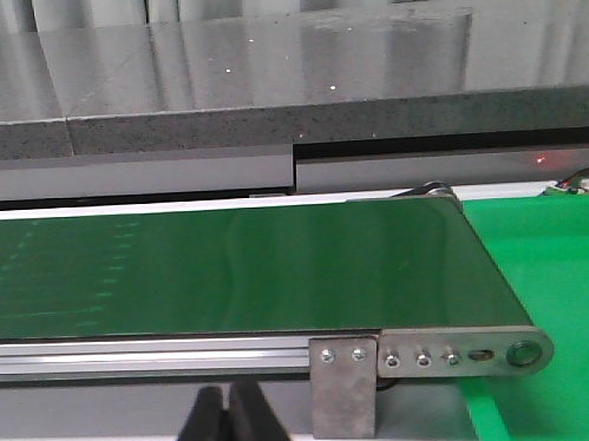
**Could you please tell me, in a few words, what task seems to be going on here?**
Moving items on a conveyor

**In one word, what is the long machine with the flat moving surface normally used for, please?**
Transporting

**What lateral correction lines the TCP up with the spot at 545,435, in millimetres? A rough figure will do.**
Right: 163 millimetres.

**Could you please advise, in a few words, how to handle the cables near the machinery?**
Avoid snagging or pulling them

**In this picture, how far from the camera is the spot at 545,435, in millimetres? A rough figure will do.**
299 millimetres.

